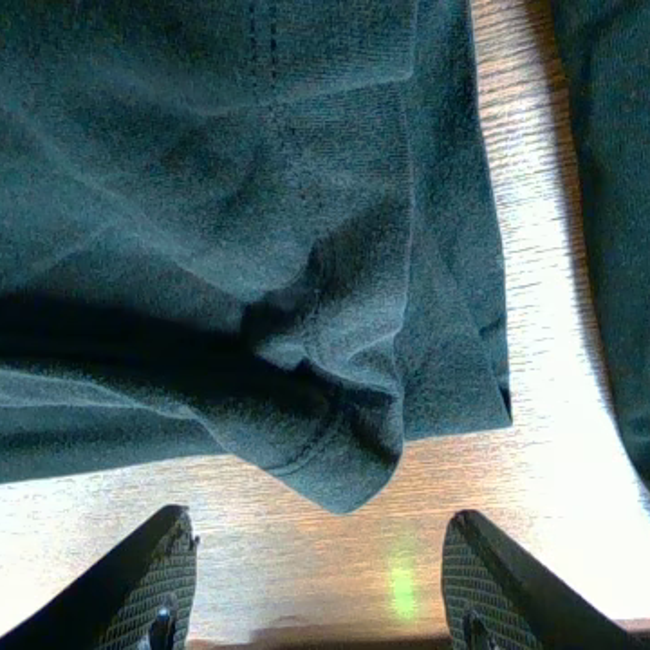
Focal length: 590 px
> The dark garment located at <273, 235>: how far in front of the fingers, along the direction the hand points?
0.048 m
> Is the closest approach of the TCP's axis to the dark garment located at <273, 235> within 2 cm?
No
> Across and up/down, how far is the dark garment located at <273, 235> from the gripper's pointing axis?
0.010 m left, then 0.036 m up
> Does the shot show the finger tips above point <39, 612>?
Yes
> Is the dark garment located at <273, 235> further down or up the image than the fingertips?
Up
